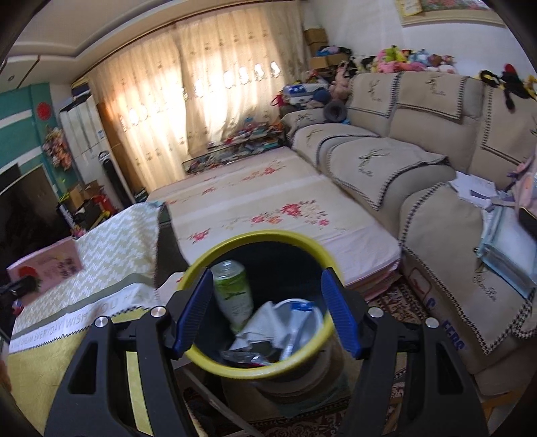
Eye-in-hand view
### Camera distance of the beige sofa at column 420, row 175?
74.7 cm

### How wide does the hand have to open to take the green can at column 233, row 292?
6.1 cm

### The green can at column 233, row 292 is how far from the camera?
31.5 cm

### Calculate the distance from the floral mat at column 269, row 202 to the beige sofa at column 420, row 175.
98.4 cm

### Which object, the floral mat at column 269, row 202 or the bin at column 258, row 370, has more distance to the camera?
the floral mat

